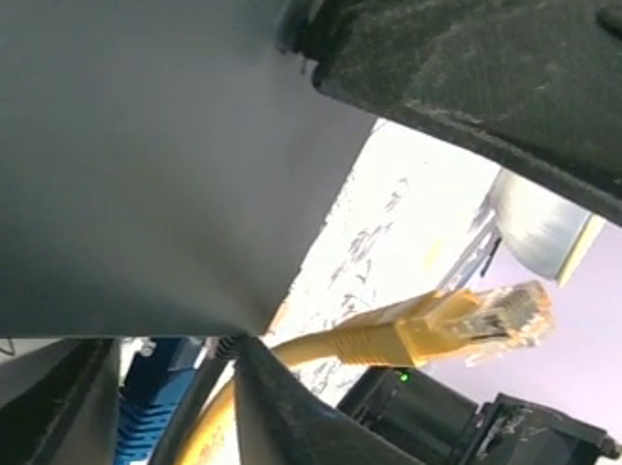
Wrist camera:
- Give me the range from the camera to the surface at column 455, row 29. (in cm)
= 9.9
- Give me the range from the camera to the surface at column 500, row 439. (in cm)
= 48.6
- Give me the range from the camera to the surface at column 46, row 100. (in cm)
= 6.3
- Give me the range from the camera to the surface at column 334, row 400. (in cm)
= 42.3
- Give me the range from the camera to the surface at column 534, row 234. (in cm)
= 56.6
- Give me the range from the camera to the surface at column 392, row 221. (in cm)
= 32.9
